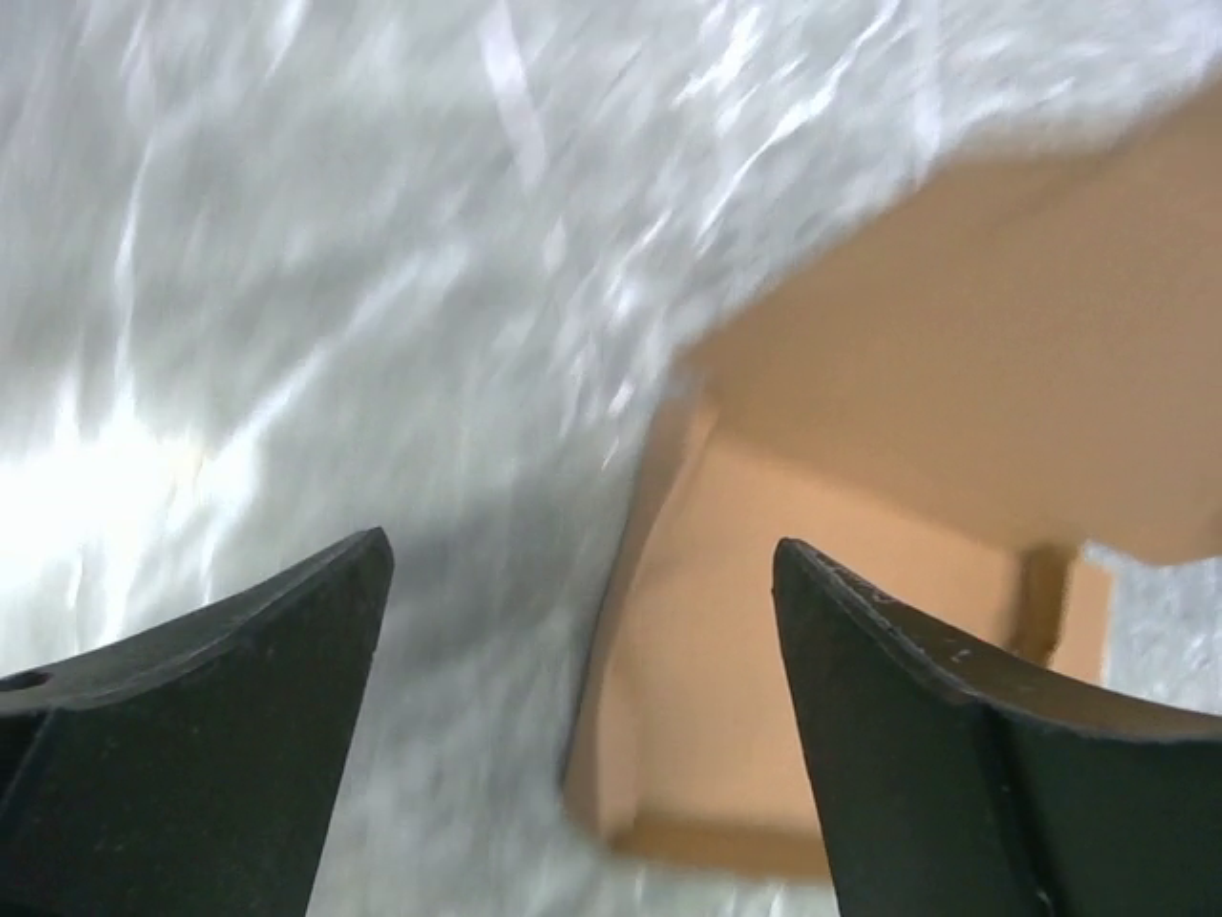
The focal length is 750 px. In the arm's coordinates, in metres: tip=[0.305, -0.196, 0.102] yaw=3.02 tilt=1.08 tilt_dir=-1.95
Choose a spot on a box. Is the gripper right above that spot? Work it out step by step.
Box: at (974, 392)
Where the gripper would land: (461, 556)
Error right in the image ≈ 0.130 m
Error up in the image ≈ 0.049 m
Image right, in the arm's axes = (cos(yaw), sin(yaw)) = (cos(3.02), sin(3.02)) = (-0.993, 0.121)
Image up, in the arm's axes = (-sin(yaw), cos(yaw)) = (-0.121, -0.993)
Move = error right × image right + error up × image up = 0.130 × (-0.993, 0.121) + 0.049 × (-0.121, -0.993) = (-0.135, -0.033) m
Target = tip + move = (0.305, -0.196) + (-0.135, -0.033) = (0.170, -0.229) m
Length of the move = √((-0.135)² + (-0.033)²) = 0.139 m
Lined up (within 0.02 m)? 0.139 ≥ 0.02, so no
